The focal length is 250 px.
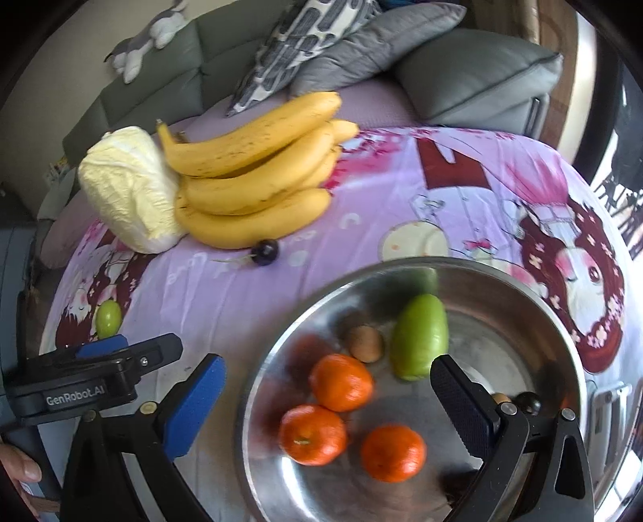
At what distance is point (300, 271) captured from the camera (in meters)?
0.203

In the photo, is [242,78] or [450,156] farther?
[242,78]

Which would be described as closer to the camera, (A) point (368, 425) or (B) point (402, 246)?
(A) point (368, 425)

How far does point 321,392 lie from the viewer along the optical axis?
132 mm

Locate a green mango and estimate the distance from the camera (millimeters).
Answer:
(420, 335), 131 millimeters

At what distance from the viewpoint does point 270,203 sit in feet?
0.697

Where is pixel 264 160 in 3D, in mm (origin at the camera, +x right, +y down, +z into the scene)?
(-58, -116, 208)

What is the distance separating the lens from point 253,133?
0.583ft

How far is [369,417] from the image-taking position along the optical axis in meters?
0.142

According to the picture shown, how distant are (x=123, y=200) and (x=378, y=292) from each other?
24.5 centimetres

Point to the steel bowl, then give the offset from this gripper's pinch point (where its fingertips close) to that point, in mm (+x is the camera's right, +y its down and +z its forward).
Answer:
(522, 335), offset (137, 0, 1)

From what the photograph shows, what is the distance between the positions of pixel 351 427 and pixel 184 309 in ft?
0.605

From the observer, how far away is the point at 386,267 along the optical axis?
15.7cm

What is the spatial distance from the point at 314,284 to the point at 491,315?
13.6 centimetres

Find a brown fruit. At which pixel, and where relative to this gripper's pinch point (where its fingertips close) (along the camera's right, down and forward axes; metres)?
(365, 343), offset (0.023, 0.001, 0.018)

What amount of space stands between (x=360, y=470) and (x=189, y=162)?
28.2 centimetres

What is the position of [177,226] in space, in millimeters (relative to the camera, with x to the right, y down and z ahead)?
(-173, -67, 246)

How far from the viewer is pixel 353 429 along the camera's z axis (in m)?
0.140

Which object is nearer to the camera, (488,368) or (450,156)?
(488,368)

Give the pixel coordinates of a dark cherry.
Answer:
(527,402)

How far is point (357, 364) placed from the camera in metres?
0.138
